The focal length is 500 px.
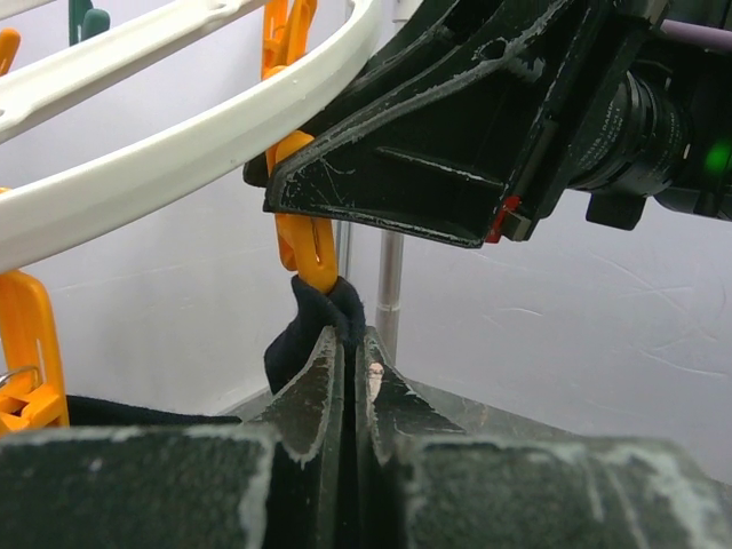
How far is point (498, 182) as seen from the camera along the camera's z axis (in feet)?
0.55

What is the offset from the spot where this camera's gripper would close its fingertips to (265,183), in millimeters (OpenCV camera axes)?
(-29, -49, 12)

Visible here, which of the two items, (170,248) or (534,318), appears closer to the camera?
(170,248)

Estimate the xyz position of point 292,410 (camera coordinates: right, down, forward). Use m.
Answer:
(-0.013, 0.023, 0.085)

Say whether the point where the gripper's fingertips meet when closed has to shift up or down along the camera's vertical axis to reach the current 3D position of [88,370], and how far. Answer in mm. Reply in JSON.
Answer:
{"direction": "down", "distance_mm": 94}

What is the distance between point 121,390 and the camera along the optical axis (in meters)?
0.62

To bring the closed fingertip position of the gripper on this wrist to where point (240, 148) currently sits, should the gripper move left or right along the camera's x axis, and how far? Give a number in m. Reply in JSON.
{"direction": "left", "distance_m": 0.029}

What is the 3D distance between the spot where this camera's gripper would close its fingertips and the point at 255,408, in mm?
679

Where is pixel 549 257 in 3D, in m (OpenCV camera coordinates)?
(0.289, -0.026, 0.783)

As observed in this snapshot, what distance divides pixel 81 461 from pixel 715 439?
0.89 metres

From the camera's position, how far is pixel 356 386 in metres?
0.10

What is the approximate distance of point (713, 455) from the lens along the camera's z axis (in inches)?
28.19

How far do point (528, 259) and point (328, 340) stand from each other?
0.72 m

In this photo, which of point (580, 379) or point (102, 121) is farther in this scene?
point (580, 379)

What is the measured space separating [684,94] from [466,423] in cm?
63.5

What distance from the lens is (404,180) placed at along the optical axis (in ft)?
0.53

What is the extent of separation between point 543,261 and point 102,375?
2.131 ft

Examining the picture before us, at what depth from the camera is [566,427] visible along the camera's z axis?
2.664ft

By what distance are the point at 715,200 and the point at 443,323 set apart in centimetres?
67.2

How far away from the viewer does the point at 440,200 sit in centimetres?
17.1

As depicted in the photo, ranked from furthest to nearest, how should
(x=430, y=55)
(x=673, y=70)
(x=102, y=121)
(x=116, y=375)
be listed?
(x=116, y=375) → (x=102, y=121) → (x=673, y=70) → (x=430, y=55)

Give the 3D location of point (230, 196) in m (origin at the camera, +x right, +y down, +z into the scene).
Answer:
(-0.199, -0.114, 0.719)

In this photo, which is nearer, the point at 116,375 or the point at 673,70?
the point at 673,70

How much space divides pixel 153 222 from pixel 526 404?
0.65 m

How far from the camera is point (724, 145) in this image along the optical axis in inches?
8.87

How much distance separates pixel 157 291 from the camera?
2.093 ft

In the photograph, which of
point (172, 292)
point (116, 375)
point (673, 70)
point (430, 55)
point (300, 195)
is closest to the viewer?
point (300, 195)
